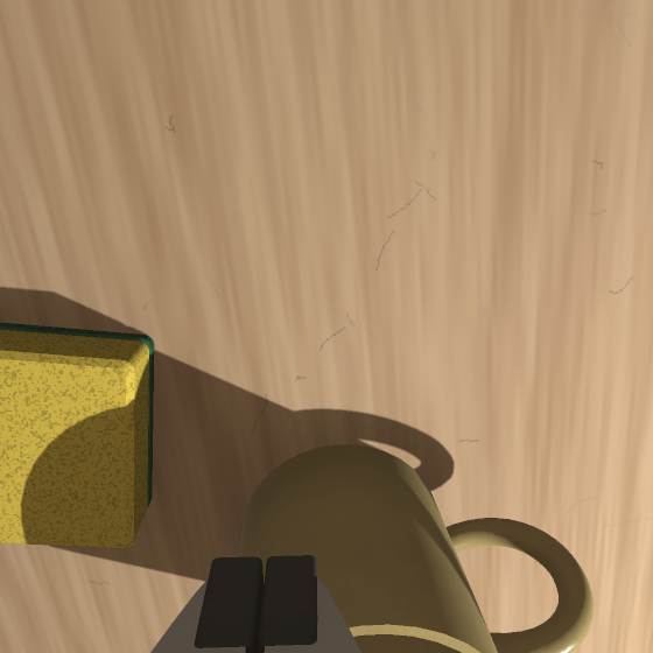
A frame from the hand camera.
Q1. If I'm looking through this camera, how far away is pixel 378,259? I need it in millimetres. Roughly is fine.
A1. 184

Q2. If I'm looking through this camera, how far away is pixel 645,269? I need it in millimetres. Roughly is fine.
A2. 192

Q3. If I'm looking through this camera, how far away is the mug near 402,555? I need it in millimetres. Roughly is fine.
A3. 151

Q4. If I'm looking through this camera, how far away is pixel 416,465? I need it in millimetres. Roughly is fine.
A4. 211

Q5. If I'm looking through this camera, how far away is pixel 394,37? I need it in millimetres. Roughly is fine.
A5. 163

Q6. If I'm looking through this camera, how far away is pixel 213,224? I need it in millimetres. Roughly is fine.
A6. 177

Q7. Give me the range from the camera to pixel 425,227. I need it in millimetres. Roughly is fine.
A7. 182

